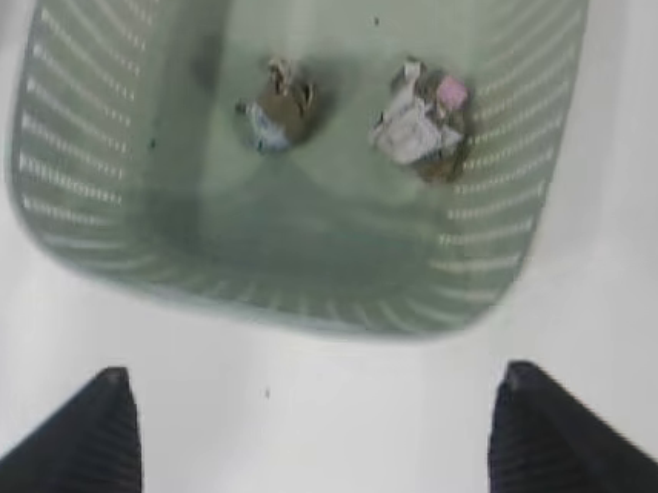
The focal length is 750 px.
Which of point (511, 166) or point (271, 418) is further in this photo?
point (271, 418)

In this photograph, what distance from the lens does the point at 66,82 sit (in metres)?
0.23

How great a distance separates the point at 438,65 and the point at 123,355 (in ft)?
0.56

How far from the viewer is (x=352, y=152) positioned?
299 millimetres

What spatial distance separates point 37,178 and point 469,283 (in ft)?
0.44

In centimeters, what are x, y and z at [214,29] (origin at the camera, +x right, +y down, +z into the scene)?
(-4.6, -8.8, 30.3)

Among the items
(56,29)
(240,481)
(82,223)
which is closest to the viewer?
(56,29)

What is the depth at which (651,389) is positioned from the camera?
0.30 metres

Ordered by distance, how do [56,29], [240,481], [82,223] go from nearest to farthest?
[56,29]
[82,223]
[240,481]

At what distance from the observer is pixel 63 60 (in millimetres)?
229

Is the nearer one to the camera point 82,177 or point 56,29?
point 56,29

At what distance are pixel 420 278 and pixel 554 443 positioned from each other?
191 mm

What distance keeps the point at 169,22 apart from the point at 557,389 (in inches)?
9.39

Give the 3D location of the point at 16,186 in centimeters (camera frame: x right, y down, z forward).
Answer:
(-8.5, -1.6, 20.4)

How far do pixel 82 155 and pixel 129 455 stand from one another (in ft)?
0.52

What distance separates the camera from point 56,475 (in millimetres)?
85

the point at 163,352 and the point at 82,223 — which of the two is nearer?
the point at 82,223

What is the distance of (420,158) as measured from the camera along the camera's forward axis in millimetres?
295

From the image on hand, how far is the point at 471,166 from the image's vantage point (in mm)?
285

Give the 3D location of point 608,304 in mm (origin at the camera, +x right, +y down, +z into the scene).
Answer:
(109, 23, 299)

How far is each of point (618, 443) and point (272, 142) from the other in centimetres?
20.7

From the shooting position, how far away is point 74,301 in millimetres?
291

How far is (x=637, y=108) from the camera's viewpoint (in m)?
0.31
